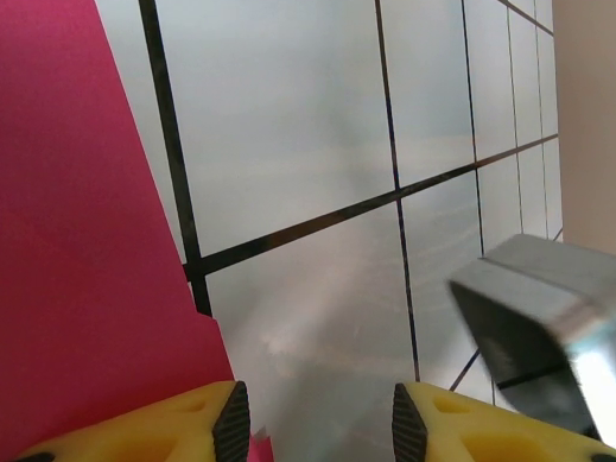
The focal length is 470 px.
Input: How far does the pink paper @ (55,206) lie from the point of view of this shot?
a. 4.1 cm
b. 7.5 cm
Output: b.
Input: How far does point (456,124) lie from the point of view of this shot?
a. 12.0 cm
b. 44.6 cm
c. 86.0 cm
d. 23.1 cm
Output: d.
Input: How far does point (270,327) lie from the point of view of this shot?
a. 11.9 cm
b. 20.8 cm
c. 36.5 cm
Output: a.
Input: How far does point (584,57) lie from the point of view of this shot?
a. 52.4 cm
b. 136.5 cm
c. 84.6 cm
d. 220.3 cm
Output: a.
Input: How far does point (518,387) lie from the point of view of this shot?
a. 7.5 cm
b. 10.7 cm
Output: b.
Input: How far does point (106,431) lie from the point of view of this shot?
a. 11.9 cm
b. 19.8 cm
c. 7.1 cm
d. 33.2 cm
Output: c.
